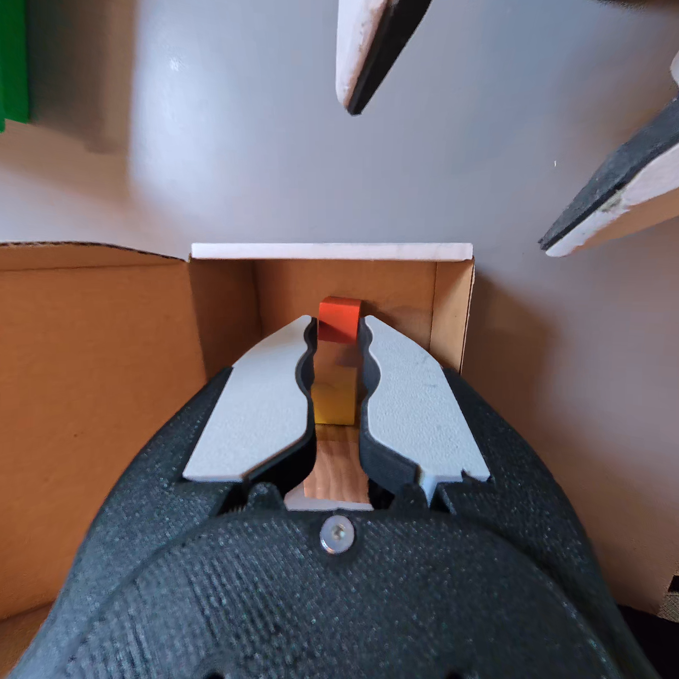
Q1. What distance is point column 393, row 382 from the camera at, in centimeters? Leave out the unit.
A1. 8.9

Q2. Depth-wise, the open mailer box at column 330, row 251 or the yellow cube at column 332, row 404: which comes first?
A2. open mailer box

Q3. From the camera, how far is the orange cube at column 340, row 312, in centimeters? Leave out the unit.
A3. 14.0

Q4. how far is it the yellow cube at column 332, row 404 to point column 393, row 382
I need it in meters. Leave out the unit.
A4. 0.072

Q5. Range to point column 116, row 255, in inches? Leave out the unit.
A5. 3.2

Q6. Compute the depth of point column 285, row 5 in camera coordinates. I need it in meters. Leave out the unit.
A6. 0.125

